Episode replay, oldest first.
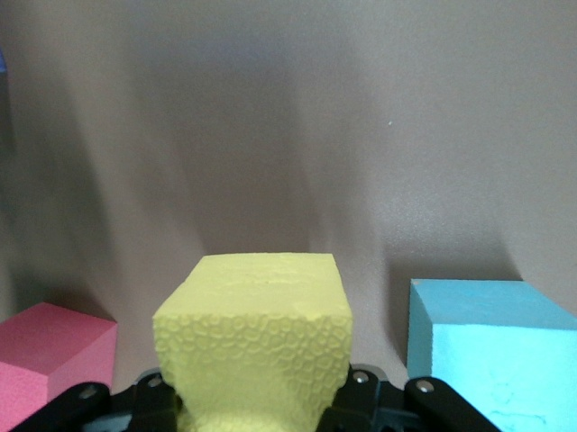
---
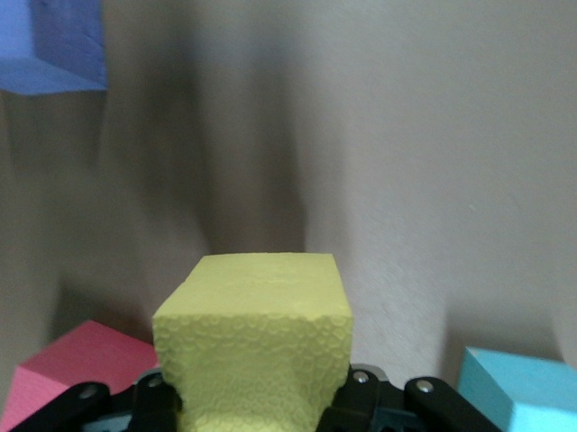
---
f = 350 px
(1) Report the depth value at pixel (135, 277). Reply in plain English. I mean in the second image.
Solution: As far as I can tell, pixel (135, 277) is 231 mm from the camera.
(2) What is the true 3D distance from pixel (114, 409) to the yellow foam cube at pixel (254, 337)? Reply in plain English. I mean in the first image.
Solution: Taking depth into account, pixel (114, 409) and the yellow foam cube at pixel (254, 337) are 50 mm apart.
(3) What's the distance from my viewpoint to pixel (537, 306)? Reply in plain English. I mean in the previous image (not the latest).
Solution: The scene depth at pixel (537, 306) is 158 mm.
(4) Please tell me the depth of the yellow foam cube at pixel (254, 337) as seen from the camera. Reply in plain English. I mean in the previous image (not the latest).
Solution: The distance between the lens and the yellow foam cube at pixel (254, 337) is 105 mm.
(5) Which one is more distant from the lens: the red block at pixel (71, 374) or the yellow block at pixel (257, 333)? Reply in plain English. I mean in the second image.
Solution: Of the red block at pixel (71, 374) and the yellow block at pixel (257, 333), the more distant from the viewpoint is the red block.
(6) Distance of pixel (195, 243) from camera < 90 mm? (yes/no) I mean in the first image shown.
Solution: No.
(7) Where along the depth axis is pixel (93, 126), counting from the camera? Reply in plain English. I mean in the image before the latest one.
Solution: The depth of pixel (93, 126) is 214 mm.
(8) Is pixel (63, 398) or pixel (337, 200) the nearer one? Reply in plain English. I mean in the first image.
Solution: The nearer to the camera, of pixel (63, 398) and pixel (337, 200), is pixel (63, 398).
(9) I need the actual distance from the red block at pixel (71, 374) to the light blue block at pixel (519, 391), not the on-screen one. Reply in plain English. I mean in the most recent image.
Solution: Taking depth into account, the red block at pixel (71, 374) and the light blue block at pixel (519, 391) are 234 mm apart.
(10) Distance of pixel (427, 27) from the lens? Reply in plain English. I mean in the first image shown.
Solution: In camera coordinates, pixel (427, 27) has a depth of 176 mm.
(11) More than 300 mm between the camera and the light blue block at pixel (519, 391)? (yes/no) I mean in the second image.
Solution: No.
